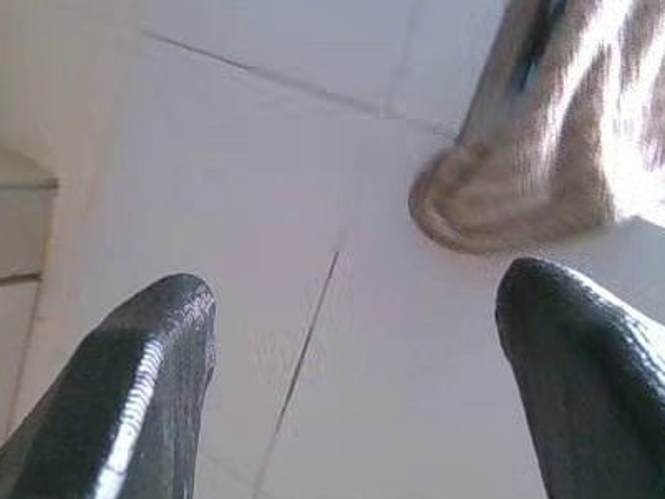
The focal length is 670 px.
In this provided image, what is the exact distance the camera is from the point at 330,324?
0.45 m

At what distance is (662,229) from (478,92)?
123mm

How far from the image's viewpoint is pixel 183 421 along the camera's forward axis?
0.08 m

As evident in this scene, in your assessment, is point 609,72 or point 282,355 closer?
point 609,72

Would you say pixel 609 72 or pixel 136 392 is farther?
pixel 609 72

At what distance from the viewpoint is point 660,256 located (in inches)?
13.77

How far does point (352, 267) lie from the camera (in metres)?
0.44

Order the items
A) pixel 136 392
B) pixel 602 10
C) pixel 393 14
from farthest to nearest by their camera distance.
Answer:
pixel 393 14
pixel 602 10
pixel 136 392

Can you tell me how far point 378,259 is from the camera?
0.43 metres

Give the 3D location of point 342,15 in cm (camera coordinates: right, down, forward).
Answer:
(0.6, -15.3, 43.9)

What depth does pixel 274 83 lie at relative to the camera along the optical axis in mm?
467

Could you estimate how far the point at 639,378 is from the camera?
0.222 ft

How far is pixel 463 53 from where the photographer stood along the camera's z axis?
402 mm

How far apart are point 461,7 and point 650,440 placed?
377 millimetres

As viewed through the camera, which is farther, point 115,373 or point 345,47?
point 345,47

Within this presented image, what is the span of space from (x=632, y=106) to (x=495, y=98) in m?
0.07

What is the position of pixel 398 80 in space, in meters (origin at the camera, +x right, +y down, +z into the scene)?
(0.041, -0.106, 0.422)

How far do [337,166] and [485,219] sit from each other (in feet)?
0.38

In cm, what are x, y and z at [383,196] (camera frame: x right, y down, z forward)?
(3.2, -3.4, 42.8)

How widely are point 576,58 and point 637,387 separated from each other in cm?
30.0

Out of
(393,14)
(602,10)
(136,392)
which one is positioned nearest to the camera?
(136,392)

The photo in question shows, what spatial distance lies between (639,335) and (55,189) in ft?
1.85

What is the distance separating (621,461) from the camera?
67 mm
